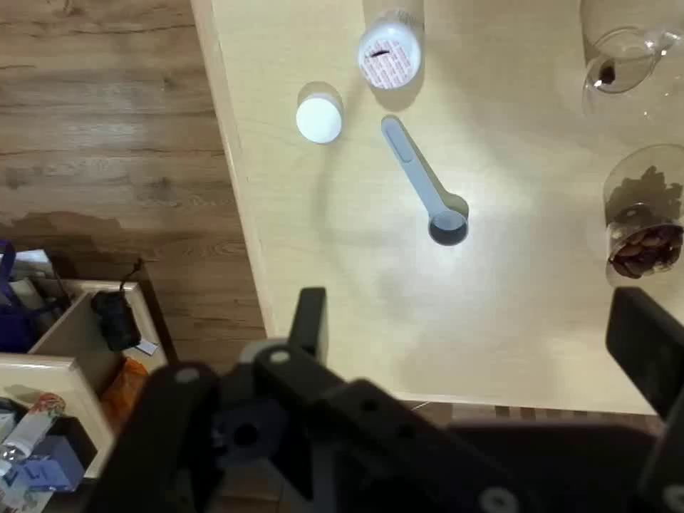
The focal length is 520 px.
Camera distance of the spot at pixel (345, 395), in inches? 3.7
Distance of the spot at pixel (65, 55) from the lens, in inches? 56.6
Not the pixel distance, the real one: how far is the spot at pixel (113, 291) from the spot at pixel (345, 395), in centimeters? 174.1
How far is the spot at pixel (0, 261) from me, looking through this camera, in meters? 1.673
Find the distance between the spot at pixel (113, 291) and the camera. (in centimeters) 168.1
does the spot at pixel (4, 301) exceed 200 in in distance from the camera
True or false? false
